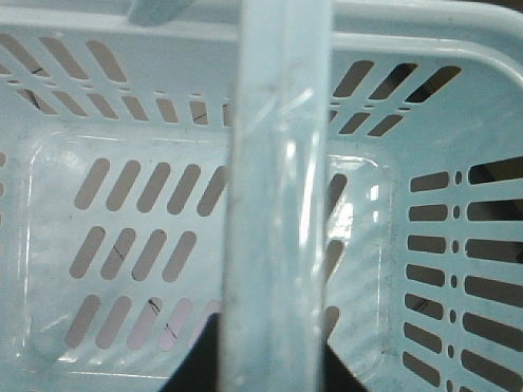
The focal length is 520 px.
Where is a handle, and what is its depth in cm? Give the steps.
Position in the image: (272, 329)
Endpoints: (226, 237), (322, 239)
Span in the image = sqrt((322 - 226)**2 + (239 - 237)**2) = 96 px
Real span ~ 1.4 cm
Depth = focal length * real span / span in the image = 520 * 1.4 / 96 = 7.6 cm
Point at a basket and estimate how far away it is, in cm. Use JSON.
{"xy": [83, 146], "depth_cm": 30.9}
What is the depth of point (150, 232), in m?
0.311
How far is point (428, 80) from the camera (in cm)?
21.3
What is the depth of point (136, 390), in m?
0.300
